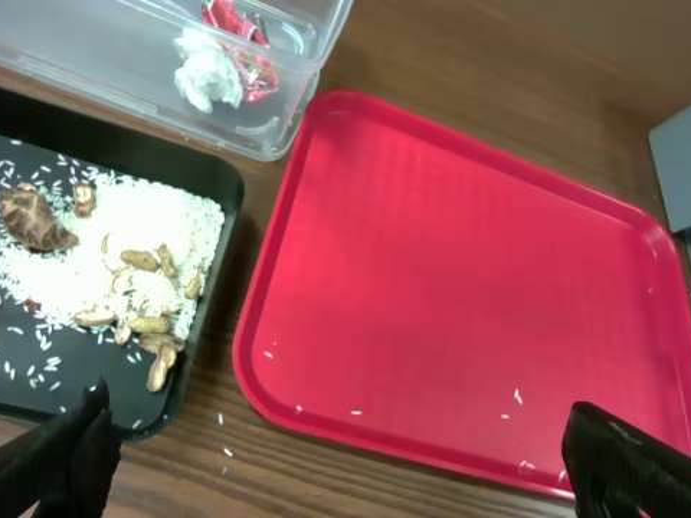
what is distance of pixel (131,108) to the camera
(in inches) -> 14
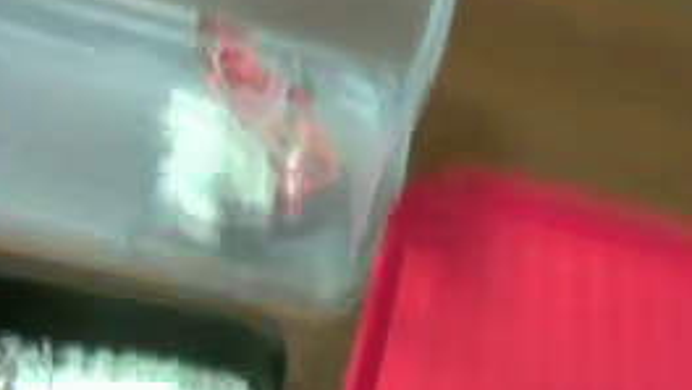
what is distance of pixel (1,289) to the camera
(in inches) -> 14
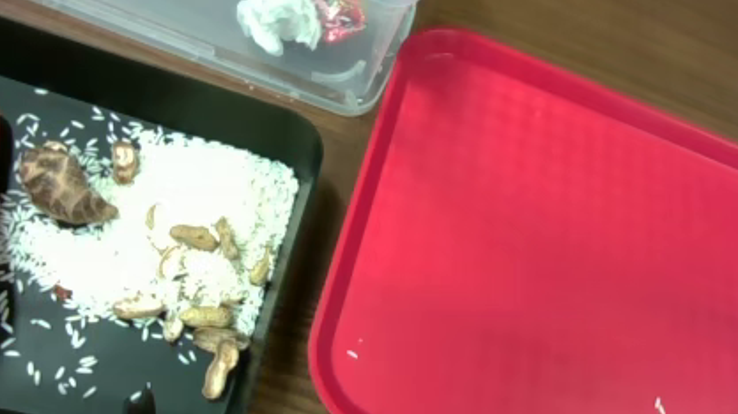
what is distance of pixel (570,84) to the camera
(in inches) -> 17
